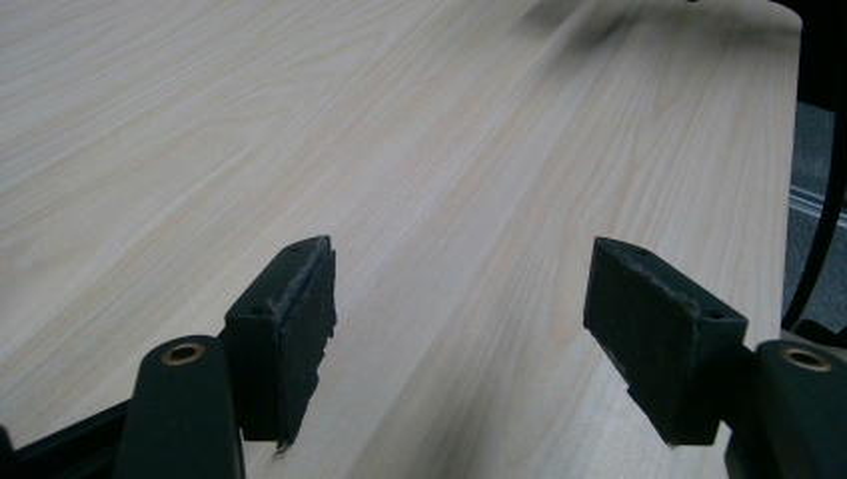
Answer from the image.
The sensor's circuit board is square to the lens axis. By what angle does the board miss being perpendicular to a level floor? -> ~53 deg.
